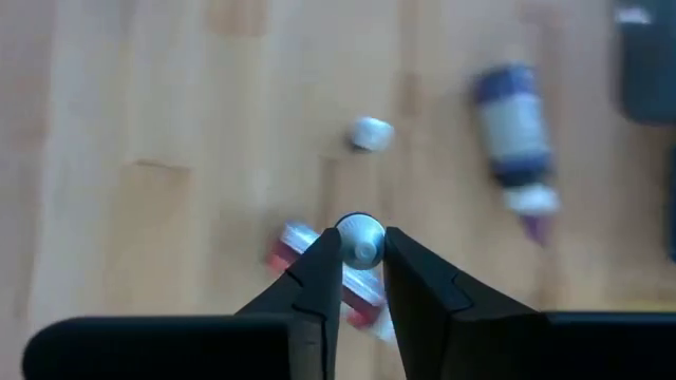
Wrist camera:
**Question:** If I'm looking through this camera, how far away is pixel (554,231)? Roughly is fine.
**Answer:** 10 inches

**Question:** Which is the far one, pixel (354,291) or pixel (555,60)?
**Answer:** pixel (555,60)

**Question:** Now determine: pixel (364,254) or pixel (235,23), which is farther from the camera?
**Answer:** pixel (235,23)

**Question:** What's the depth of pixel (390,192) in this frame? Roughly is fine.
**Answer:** 9 inches

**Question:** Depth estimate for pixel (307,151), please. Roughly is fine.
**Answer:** 9 inches

